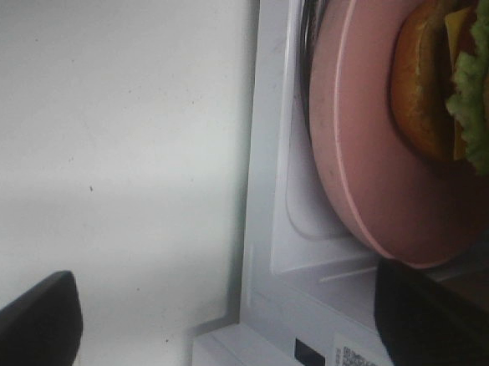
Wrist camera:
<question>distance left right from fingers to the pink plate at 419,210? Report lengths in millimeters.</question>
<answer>right 136</answer>
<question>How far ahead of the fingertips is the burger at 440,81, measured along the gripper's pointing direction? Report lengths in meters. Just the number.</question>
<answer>0.142</answer>
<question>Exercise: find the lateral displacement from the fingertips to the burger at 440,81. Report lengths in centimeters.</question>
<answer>right 12.7</answer>
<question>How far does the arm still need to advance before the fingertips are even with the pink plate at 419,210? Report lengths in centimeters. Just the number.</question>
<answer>15.5</answer>
